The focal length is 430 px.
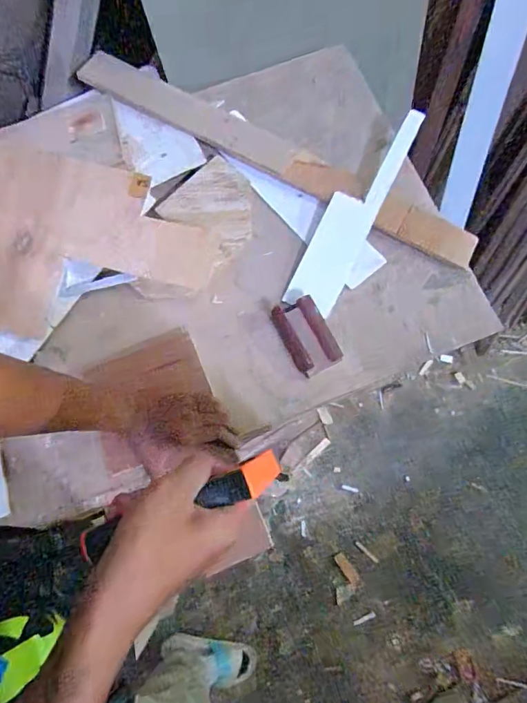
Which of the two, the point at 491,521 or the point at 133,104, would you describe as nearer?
the point at 133,104

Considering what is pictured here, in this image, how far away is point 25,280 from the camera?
611 mm

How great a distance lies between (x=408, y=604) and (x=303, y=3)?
1.46 m

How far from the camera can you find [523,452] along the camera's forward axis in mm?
1315

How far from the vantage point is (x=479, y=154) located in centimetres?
102.9

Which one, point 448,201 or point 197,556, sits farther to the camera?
point 448,201

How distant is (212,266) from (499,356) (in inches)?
43.53

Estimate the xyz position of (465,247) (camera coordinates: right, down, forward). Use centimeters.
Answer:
(29.2, -15.0, 61.8)

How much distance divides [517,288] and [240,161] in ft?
3.03

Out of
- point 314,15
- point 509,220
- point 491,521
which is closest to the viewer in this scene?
point 314,15

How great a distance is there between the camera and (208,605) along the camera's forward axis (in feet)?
4.16

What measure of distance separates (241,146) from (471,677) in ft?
4.74

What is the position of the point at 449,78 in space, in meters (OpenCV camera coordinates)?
(0.396, -0.580, 0.907)

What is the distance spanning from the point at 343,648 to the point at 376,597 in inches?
6.67

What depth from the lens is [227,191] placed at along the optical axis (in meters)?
0.64

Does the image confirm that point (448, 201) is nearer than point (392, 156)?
No

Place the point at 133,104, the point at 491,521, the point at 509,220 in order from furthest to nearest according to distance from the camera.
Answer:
1. the point at 491,521
2. the point at 509,220
3. the point at 133,104

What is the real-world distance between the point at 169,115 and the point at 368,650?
1411mm

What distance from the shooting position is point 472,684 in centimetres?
116.7

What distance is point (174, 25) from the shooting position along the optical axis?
31.82 inches

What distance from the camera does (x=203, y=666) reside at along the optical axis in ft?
3.85

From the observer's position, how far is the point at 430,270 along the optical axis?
0.62 m

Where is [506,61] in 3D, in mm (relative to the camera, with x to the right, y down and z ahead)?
(493, -587, 865)
